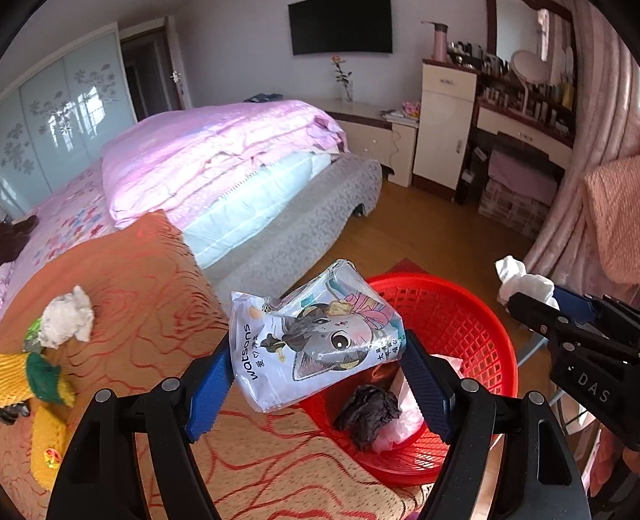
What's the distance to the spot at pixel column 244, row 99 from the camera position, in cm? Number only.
244.3

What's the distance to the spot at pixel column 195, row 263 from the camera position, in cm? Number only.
29.2

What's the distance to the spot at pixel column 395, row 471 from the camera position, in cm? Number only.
13.2

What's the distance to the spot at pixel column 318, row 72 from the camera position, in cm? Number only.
170.4

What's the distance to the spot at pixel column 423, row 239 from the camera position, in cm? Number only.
110.8

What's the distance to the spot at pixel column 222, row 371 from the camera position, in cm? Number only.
8.6

